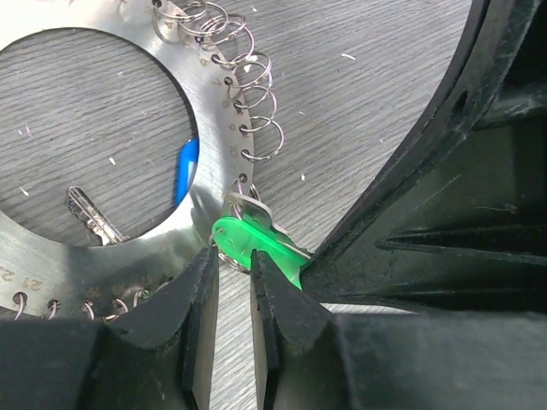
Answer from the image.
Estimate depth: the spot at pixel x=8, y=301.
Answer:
13.3 centimeters
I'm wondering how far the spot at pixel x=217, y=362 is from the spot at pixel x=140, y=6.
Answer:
16.2 centimeters
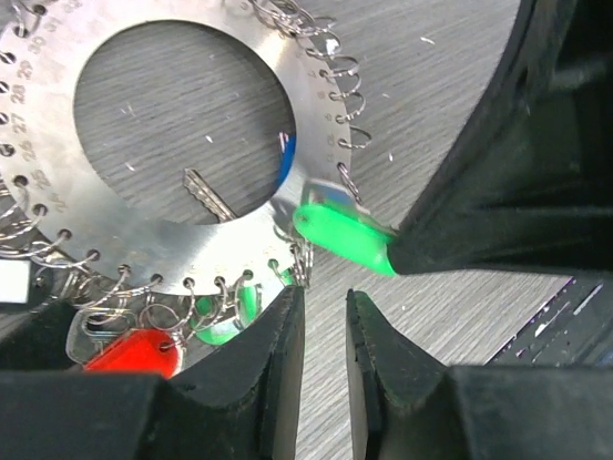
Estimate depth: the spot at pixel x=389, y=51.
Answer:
25.8 centimeters
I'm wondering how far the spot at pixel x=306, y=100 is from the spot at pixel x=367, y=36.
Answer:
5.7 centimeters
